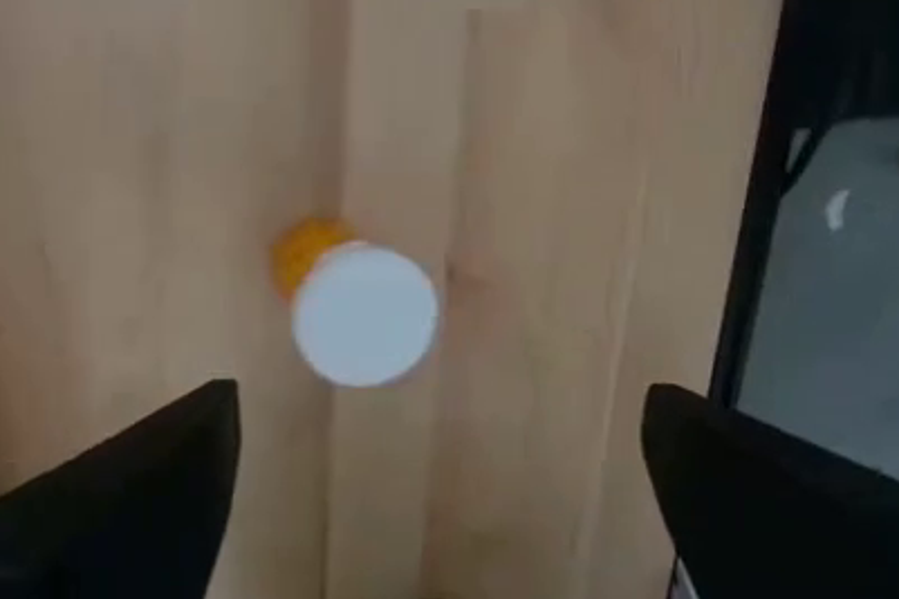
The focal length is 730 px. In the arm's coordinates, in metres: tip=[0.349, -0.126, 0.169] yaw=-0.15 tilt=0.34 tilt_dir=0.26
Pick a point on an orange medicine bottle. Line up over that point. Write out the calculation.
Orange medicine bottle: pixel (357, 308)
Where the gripper would land: (308, 282)
Offset right in the picture ≈ 0.014 m
Offset up in the picture ≈ -0.009 m
Picture right, in the arm's axes = (cos(yaw), sin(yaw)) = (cos(-0.15), sin(-0.15)) = (0.989, -0.149)
Picture up, in the arm's axes = (-sin(yaw), cos(yaw)) = (0.149, 0.989)
Move = offset right * picture right + offset up * picture up = 0.014 * (0.989, -0.149) + (-0.009) * (0.149, 0.989) = (0.013, -0.011) m
New position = tip + move = (0.349, -0.126) + (0.013, -0.011) = (0.362, -0.137) m
Length of the move = sqrt(0.013^2 + (-0.011)^2) = 0.017 m
Already lined up (within 0.02 m)? 0.017 < 0.02, so yes
